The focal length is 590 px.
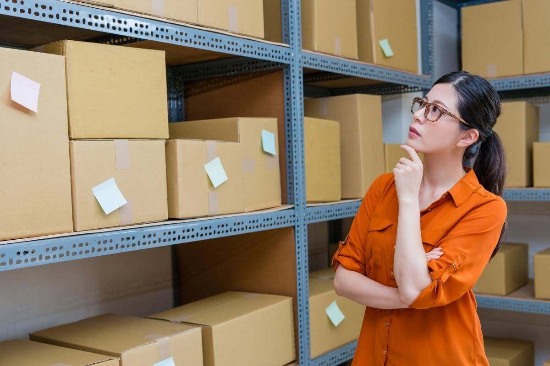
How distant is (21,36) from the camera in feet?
5.98

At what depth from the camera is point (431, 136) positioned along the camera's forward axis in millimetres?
1634

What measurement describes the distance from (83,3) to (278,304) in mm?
1230

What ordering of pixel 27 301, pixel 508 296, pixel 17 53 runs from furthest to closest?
pixel 508 296 > pixel 27 301 > pixel 17 53

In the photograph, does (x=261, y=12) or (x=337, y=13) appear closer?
(x=261, y=12)

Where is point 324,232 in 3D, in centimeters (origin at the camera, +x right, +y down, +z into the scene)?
(28, 28, 326)

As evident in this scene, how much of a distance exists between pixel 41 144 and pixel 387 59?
181cm

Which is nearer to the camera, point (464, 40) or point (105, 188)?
point (105, 188)

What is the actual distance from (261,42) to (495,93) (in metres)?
0.83

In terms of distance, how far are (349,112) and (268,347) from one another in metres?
1.10

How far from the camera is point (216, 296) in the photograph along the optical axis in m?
2.31

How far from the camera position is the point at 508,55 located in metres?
3.05

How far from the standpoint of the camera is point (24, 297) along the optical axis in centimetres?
195

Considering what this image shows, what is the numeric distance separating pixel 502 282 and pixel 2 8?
2611mm

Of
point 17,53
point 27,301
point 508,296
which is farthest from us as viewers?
point 508,296

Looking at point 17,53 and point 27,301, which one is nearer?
point 17,53

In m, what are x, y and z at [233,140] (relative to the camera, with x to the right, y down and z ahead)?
(-0.15, -0.15, 2.05)

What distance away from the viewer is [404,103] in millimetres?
3178

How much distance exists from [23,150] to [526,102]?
257cm

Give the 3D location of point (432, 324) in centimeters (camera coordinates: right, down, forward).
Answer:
(43, 39, 161)

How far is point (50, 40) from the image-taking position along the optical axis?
6.31ft

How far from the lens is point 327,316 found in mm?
2400

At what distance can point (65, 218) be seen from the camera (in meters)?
1.50
